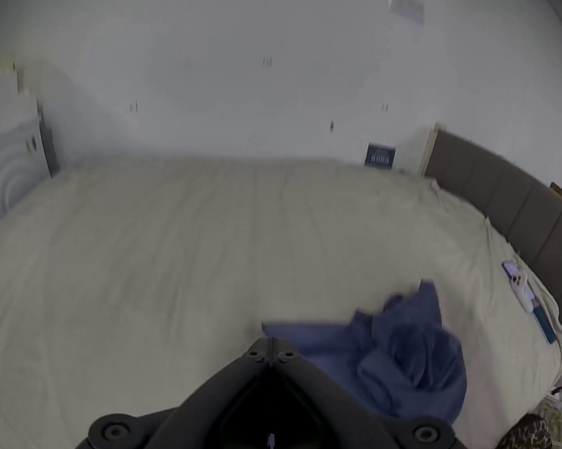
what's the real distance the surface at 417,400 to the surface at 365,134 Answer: 1.163 m
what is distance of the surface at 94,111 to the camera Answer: 0.824 m
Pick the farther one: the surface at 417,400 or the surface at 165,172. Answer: The surface at 165,172
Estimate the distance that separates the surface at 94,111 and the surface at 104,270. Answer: 1.057 m
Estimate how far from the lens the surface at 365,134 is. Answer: 1.081 m
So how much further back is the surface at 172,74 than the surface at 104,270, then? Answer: 0.480 m
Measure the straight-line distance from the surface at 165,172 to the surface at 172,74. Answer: 0.511 m
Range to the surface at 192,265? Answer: 0.391 m
